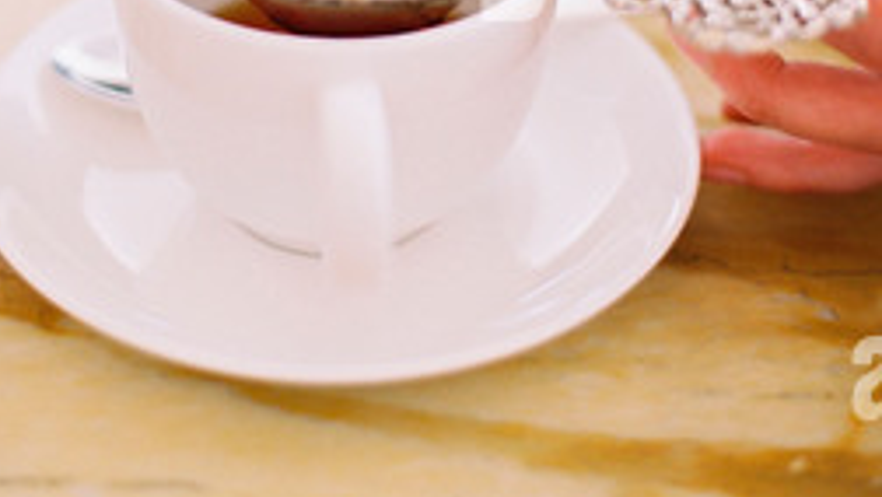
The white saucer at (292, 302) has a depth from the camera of 22.7 inches.
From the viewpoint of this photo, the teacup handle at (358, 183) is 21.5 inches away.
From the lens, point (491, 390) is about 22.9 inches away.
